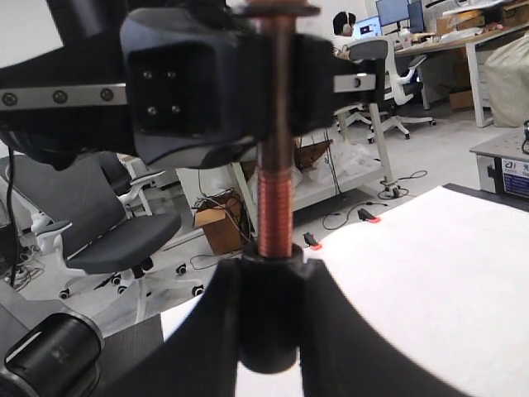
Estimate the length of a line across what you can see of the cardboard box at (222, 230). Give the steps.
Real size ≈ 34.1 cm
Edge pixels: (214, 203), (229, 252)
Size in the image = √((229 − 214)² + (252 − 203)²) = 51 px
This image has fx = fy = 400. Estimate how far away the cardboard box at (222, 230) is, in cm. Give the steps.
Distance = focal length × real size / size in the image = 400 × 34.1 / 51 = 267.5 cm
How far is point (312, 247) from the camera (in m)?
0.75
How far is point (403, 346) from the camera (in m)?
0.46
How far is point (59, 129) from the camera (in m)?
0.15
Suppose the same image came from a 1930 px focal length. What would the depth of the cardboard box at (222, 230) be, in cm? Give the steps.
Distance = focal length × real size / size in the image = 1930 × 34.1 / 51 = 1290.5 cm
